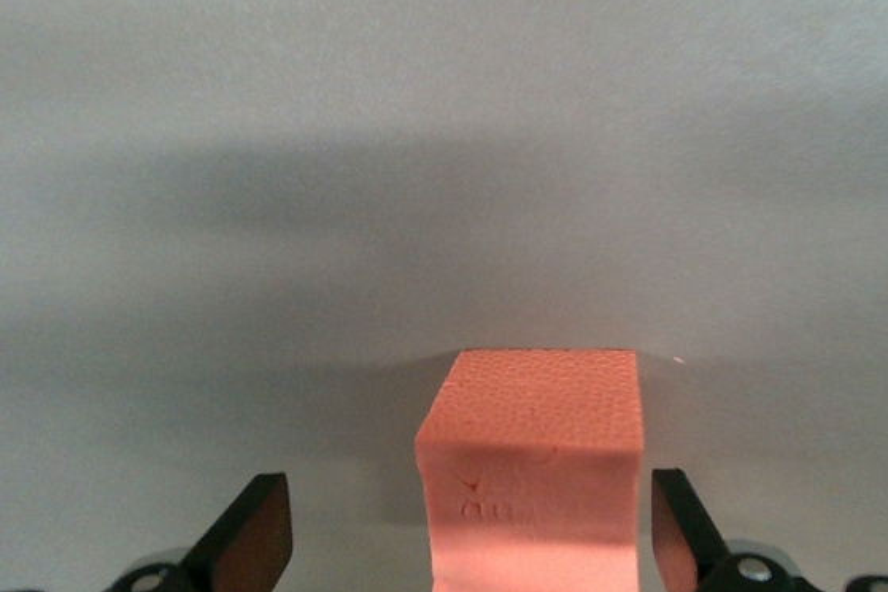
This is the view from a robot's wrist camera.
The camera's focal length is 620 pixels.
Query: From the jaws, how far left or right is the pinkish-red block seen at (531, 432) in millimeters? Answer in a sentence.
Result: Laterally, the pinkish-red block lies away from the gripper tips by 16 millimeters to the right.
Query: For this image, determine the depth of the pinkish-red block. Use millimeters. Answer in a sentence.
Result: The distance between the lens and the pinkish-red block is 155 millimeters.
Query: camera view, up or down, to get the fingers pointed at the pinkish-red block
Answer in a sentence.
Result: Per the wrist feed, pointing the jaws at the pinkish-red block needs a move up.
